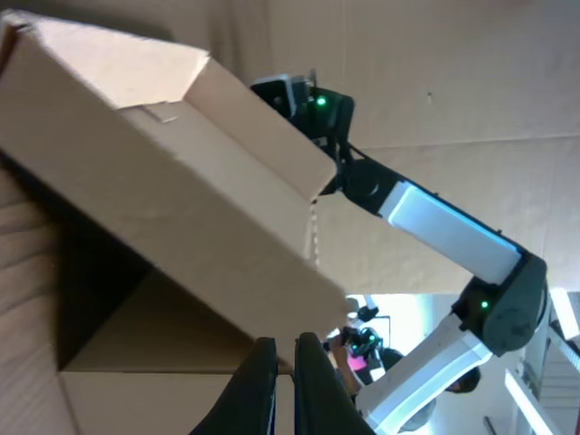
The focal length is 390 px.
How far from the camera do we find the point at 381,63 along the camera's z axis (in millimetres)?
920

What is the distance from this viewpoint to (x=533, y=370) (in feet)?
11.698

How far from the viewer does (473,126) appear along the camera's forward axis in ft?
3.102

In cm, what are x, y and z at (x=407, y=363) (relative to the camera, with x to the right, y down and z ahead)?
(16.6, 20.5, 55.6)

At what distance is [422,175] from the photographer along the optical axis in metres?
0.994

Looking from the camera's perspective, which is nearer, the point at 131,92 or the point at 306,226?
the point at 131,92

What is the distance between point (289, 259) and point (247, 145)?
196 millimetres

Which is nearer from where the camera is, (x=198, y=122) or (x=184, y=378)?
(x=184, y=378)

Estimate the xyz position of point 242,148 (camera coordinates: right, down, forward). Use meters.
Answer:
(-0.037, -0.054, 0.304)

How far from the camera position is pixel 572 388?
342.7 cm

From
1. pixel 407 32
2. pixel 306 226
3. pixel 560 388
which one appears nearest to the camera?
pixel 306 226

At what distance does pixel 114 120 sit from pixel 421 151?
3.106 feet

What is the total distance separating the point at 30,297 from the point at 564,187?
1.137 meters

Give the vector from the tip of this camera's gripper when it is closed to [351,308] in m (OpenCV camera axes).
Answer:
(0.023, -0.004, 0.035)

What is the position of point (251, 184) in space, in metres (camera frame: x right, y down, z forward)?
(-0.026, -0.023, 0.267)

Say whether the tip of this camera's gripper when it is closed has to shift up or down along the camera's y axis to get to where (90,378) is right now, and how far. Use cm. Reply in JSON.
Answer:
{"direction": "down", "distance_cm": 3.2}

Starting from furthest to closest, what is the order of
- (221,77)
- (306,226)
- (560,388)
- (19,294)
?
(560,388) → (221,77) → (306,226) → (19,294)

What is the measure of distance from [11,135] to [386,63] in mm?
918

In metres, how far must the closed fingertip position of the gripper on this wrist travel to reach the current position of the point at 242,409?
0.035

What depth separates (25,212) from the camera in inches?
5.68

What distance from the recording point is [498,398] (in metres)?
3.890

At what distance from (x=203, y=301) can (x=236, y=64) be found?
476 mm

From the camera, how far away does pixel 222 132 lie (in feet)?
0.988

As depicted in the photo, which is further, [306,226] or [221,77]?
[221,77]

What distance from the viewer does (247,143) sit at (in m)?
0.305

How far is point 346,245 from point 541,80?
599 millimetres

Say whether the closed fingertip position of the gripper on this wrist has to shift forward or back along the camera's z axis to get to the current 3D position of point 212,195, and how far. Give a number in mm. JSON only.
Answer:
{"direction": "forward", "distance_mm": 26}
